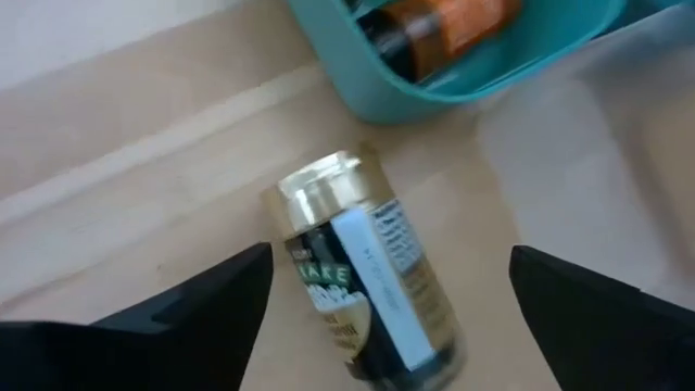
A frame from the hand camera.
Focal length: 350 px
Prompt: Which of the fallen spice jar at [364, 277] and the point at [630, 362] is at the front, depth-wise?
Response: point at [630, 362]

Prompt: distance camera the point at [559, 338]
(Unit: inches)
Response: 3.3

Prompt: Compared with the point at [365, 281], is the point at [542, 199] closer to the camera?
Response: Nope

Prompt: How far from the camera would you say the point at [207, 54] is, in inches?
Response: 7.7

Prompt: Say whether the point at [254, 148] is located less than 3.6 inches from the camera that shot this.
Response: Nope

